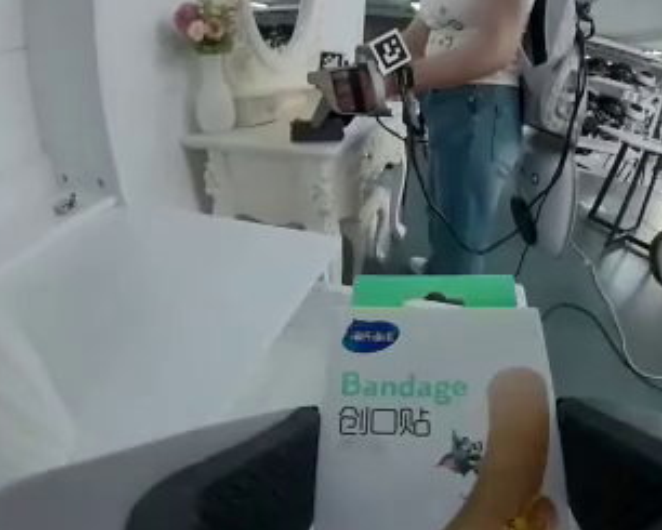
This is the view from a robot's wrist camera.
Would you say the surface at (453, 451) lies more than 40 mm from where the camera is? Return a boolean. true
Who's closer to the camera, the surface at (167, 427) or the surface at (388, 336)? From the camera's viewpoint, the closer of the surface at (167, 427) and the surface at (388, 336) is the surface at (388, 336).
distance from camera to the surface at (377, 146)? The camera is separated from the surface at (377, 146) by 1113 mm.
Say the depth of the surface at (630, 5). The camera depth at the surface at (630, 5) is 2326 mm.
